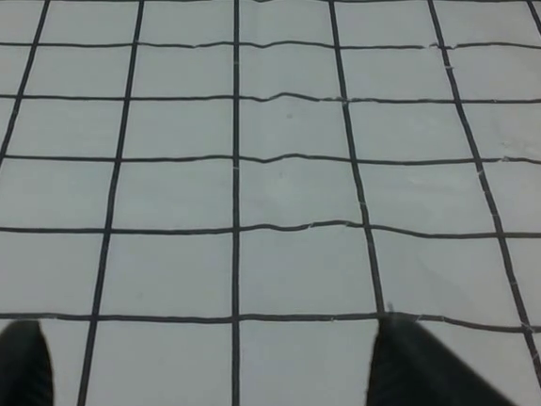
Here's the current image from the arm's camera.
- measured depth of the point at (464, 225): 12.5 inches
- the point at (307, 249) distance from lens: 12.0 inches
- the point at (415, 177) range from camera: 13.2 inches
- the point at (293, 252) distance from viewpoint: 12.0 inches
